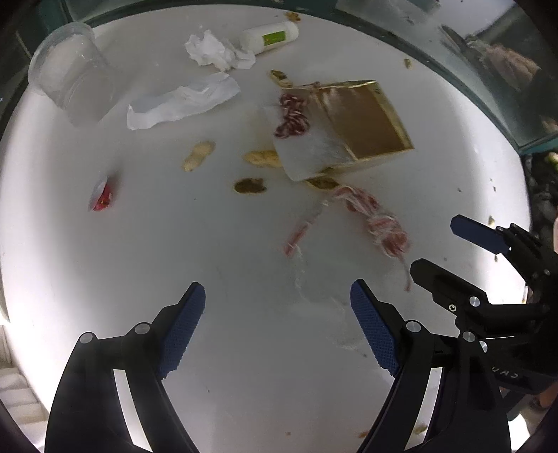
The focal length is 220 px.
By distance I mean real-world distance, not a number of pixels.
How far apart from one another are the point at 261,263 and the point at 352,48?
11.58 inches

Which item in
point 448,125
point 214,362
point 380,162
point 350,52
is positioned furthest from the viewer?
point 448,125

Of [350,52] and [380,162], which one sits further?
[350,52]

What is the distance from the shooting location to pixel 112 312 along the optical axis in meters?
0.124

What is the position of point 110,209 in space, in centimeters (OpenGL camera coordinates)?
(-13.2, 1.3, -13.4)

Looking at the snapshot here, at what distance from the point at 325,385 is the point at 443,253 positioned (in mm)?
185

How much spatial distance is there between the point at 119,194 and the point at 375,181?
0.218 metres

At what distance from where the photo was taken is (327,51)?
0.647 feet

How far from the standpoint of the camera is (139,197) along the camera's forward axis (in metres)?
0.140

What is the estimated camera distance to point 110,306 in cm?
12.4

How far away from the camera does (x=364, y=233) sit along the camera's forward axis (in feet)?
0.565

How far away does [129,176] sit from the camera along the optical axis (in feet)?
0.458

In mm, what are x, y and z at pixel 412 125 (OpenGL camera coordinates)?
(161, 122, -207)

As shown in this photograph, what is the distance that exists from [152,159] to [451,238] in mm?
315

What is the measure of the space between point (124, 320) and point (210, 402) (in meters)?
0.096

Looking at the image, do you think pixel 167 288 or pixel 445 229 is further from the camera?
pixel 445 229

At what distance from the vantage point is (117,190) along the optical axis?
0.136 meters

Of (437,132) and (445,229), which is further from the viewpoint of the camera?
(437,132)

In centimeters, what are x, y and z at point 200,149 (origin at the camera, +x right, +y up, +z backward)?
(-6.0, 5.9, -15.4)

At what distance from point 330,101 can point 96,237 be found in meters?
0.214

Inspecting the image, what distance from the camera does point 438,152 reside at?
0.212 m

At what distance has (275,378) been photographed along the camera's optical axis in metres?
0.143

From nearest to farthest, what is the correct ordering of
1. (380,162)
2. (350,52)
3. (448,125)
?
(380,162), (350,52), (448,125)
